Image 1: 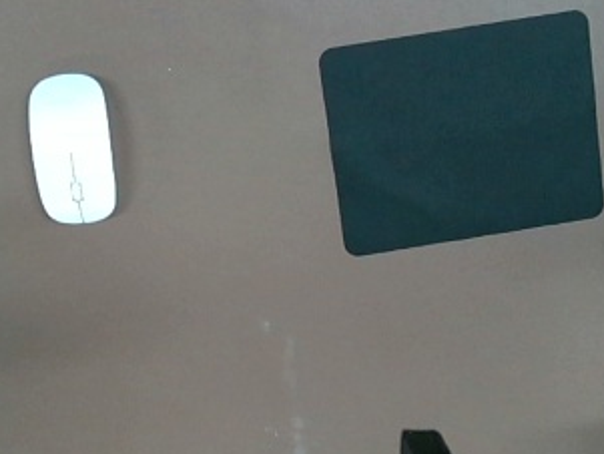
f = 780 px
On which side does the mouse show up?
left
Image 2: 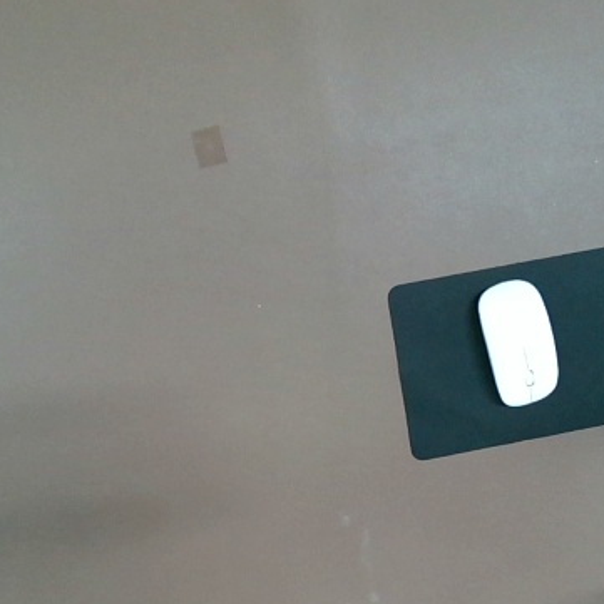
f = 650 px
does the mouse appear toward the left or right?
right
